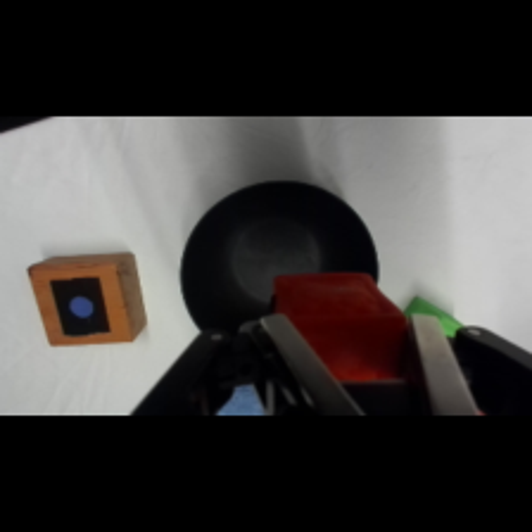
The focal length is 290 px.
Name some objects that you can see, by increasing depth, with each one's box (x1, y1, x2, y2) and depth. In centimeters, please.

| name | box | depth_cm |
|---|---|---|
| green block | [404, 297, 463, 337] | 27.9 |
| wooden block | [28, 254, 147, 347] | 28.2 |
| blue object | [69, 297, 95, 318] | 28.4 |
| black bowl | [180, 183, 378, 332] | 30.0 |

